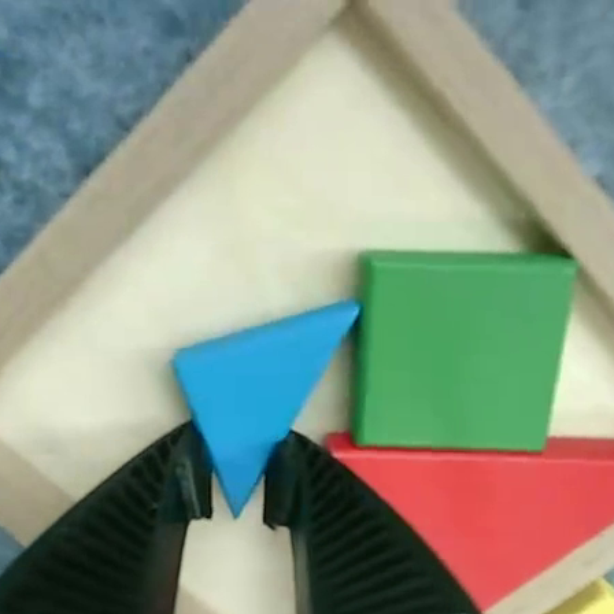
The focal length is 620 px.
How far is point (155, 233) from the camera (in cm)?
10.8
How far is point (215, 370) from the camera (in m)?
0.107
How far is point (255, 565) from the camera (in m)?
0.131
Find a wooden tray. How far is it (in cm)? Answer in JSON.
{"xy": [336, 129], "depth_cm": 10.1}
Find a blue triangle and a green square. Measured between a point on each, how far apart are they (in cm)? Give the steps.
Blue triangle: at (248, 380), depth: about 10.8 cm
Green square: at (462, 329), depth: about 10.3 cm
Gap in the image plane: about 3.7 cm
Depth gap = 10.8 - 10.3 = 0.5 cm
Distance = sqrt(gap in the image plane^2 + depth gap^2) = sqrt(3.7^2 + 0.5^2) = 3.7 cm
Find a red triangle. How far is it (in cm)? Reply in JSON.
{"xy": [500, 514], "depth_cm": 11.5}
